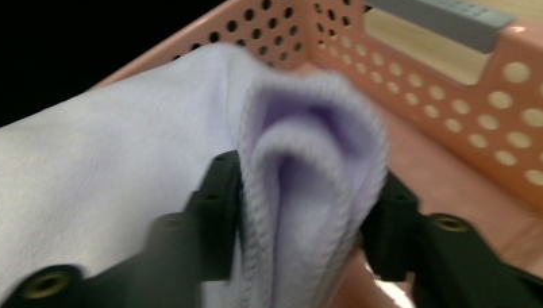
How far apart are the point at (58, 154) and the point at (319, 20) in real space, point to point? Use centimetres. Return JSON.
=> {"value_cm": 19.5}
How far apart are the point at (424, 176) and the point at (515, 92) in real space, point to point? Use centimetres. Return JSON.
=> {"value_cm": 6.4}
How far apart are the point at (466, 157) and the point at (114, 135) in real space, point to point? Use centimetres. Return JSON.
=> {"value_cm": 19.8}
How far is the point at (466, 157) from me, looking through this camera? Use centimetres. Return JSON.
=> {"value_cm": 17.3}
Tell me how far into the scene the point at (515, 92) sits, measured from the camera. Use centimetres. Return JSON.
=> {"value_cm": 13.1}
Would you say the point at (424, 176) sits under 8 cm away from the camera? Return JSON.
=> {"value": false}
